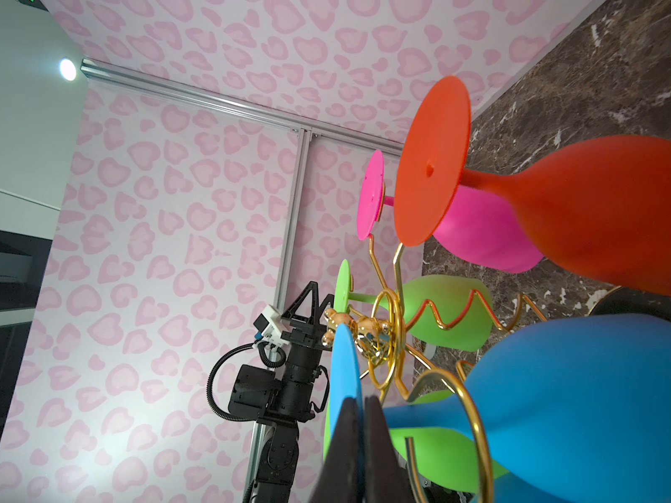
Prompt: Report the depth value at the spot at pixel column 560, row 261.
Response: about 5.7 in

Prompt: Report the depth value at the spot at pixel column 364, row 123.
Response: about 31.8 in

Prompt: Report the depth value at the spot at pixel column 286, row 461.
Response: about 17.1 in

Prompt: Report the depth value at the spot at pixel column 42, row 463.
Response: about 27.4 in

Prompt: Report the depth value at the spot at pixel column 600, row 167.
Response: about 4.9 in

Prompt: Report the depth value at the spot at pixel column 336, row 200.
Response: about 33.6 in

